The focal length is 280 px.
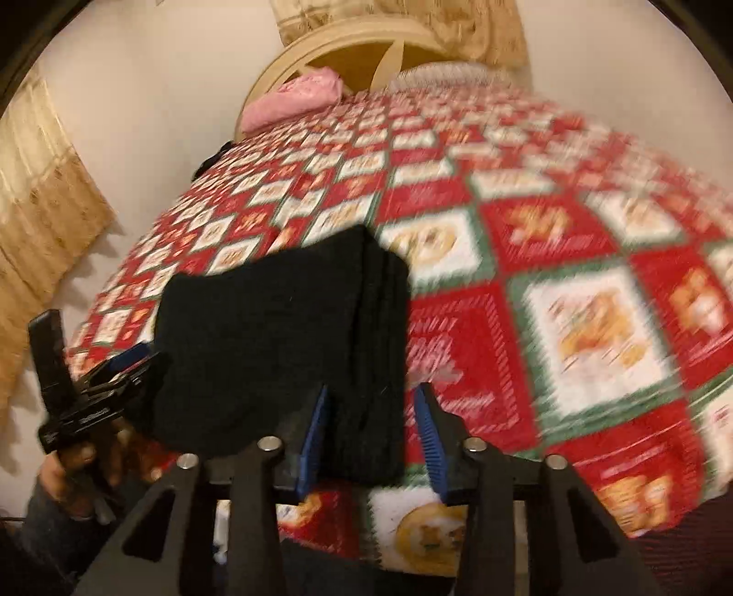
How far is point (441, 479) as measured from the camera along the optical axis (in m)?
0.067

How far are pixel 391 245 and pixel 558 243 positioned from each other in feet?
0.409

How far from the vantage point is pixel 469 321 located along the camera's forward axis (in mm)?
148

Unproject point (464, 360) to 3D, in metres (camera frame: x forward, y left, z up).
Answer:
(0.137, -0.049, -0.023)

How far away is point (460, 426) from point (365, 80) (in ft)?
6.230

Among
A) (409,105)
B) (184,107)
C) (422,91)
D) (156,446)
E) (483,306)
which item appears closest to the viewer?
(483,306)

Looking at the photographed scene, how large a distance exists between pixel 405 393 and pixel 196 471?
10.4cm

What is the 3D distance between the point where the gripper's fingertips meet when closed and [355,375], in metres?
0.014

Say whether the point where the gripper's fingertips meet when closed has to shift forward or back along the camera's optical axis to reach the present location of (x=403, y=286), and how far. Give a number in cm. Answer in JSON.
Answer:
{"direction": "forward", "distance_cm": 4.5}

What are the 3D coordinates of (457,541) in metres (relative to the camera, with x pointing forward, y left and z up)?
(0.091, -0.040, -0.101)

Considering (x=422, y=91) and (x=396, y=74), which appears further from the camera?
(x=396, y=74)

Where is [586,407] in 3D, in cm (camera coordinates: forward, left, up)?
(9.3, -9.8, -4.1)

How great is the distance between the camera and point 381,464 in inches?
4.37

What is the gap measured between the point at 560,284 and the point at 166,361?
0.300 meters

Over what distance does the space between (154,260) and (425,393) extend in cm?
63.8

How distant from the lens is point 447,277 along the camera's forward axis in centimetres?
17.1

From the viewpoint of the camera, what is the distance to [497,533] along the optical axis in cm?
4.2

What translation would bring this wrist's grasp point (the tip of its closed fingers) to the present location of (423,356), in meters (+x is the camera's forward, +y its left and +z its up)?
(0.019, -0.028, 0.014)

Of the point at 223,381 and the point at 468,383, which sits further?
the point at 223,381

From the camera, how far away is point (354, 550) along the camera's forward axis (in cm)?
10.7

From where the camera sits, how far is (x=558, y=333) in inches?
4.76

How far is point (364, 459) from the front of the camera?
0.112m

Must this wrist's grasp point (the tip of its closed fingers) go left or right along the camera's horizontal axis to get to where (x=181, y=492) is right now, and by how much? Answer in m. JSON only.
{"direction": "left", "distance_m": 0.050}

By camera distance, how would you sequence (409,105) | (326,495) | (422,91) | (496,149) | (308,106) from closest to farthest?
(326,495)
(496,149)
(409,105)
(422,91)
(308,106)

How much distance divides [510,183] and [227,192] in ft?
1.953

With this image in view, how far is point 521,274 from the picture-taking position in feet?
0.492
